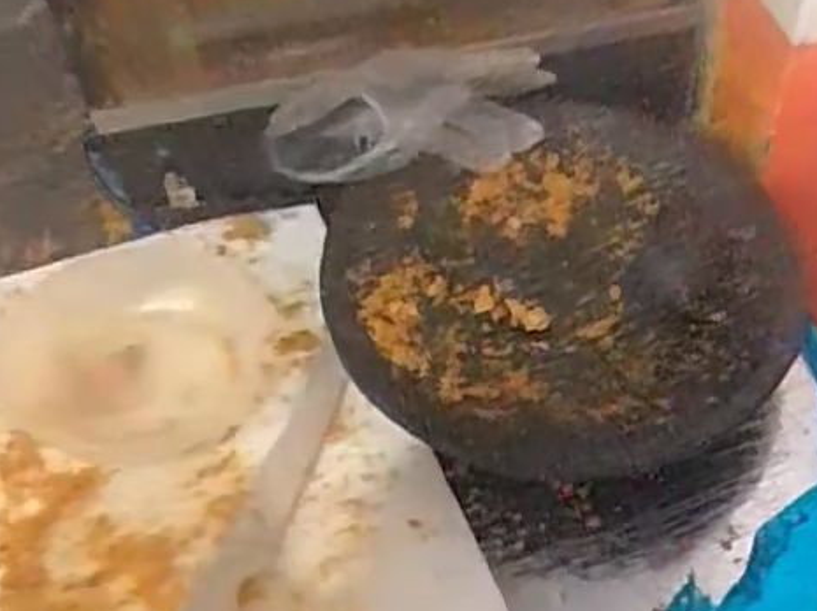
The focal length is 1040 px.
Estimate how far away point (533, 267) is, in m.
0.743
